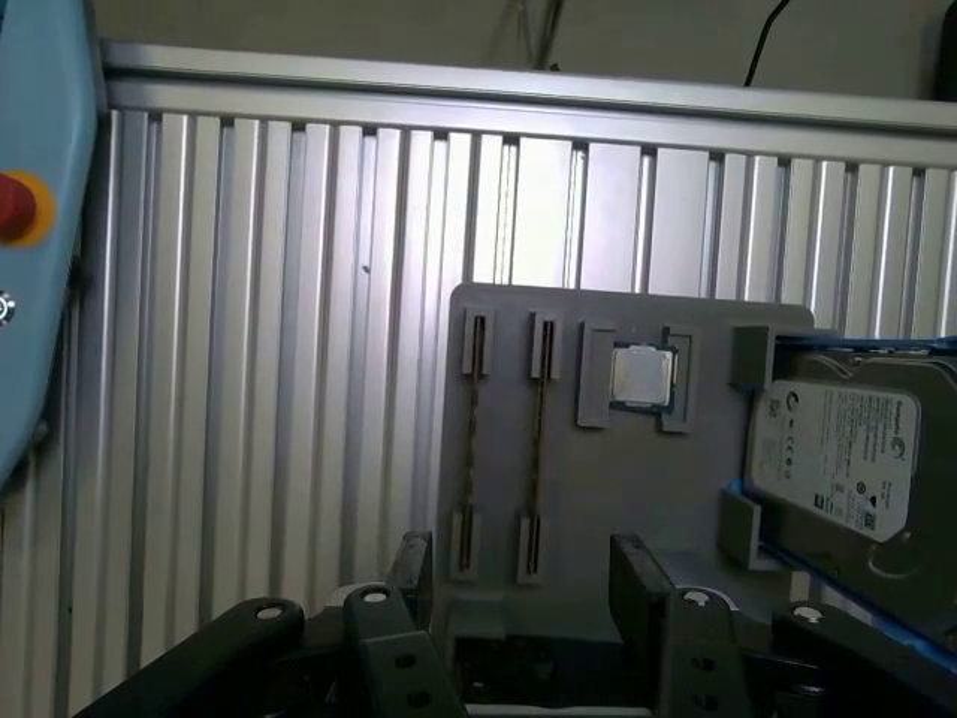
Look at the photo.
gripper opening for the small square chip at pixel (646,376): 33 millimetres
the small square chip at pixel (646,376) observed depth: 322 millimetres
Euclidean distance the small square chip at pixel (646,376) to the grey holder at pixel (576,495): 77 millimetres
the grey holder at pixel (576,495) range from camera: 331 millimetres
